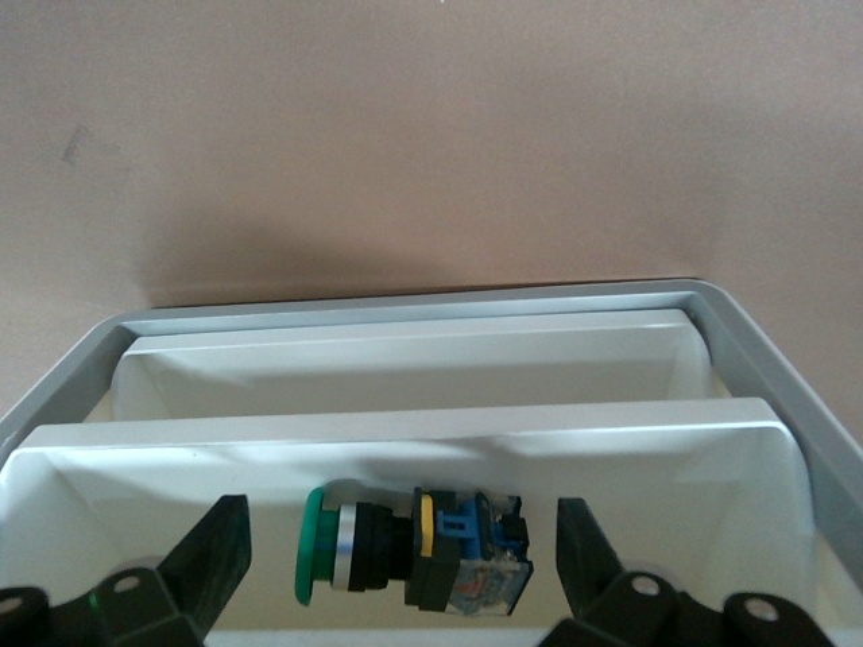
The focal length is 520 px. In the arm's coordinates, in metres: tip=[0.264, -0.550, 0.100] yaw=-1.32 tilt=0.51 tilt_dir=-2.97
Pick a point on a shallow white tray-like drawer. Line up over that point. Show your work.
Shallow white tray-like drawer: at (406, 425)
Where the gripper would land: (408, 475)
Error right in the image ≈ 0.000 m
Error up in the image ≈ 0.021 m
Image right, in the arm's axes = (cos(yaw), sin(yaw)) = (cos(-1.32), sin(-1.32)) = (0.248, -0.969)
Image up, in the arm's axes = (-sin(yaw), cos(yaw)) = (0.969, 0.248)
Move = error right * image right + error up * image up = 0.000 * (0.248, -0.969) + 0.021 * (0.969, 0.248) = (0.020, 0.005) m
Goal = tip + move = (0.264, -0.550) + (0.020, 0.005) = (0.284, -0.545) m
Distance to move = sqrt(0.020^2 + 0.005^2) = 0.021 m
Lined up before the move (within 0.02 m)? 0.021 >= 0.02, so no
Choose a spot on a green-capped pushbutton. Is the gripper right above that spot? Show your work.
Green-capped pushbutton: at (366, 546)
Where the gripper would land: (408, 475)
Error right in the image ≈ -0.014 m
Error up in the image ≈ -0.014 m
Image right, in the arm's axes = (cos(yaw), sin(yaw)) = (cos(-1.32), sin(-1.32)) = (0.248, -0.969)
Image up, in the arm's axes = (-sin(yaw), cos(yaw)) = (0.969, 0.248)
Move = error right * image right + error up * image up = -0.014 * (0.248, -0.969) + (-0.014) * (0.969, 0.248) = (-0.017, 0.010) m
Goal = tip + move = (0.264, -0.550) + (-0.017, 0.010) = (0.247, -0.540) m
Distance to move = sqrt((-0.017)^2 + 0.010^2) = 0.01972 m
Lined up (within 0.02 m)? 0.01972 < 0.02, so yes
